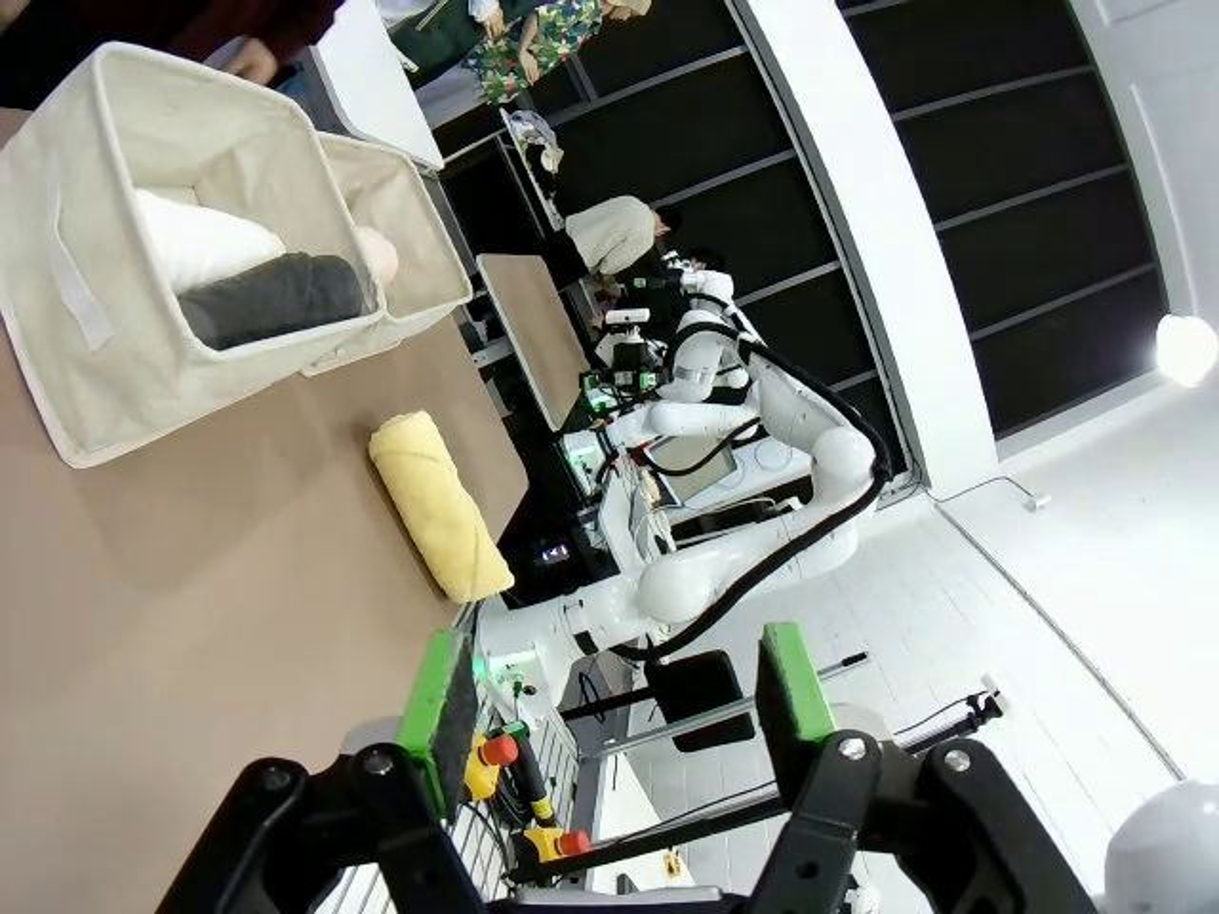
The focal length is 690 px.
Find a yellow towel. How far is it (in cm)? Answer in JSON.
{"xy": [408, 452], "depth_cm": 69.4}
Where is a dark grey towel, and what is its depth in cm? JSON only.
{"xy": [290, 294], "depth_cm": 46.0}
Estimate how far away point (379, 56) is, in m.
1.290
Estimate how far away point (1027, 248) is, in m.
3.798
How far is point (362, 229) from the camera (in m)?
0.823
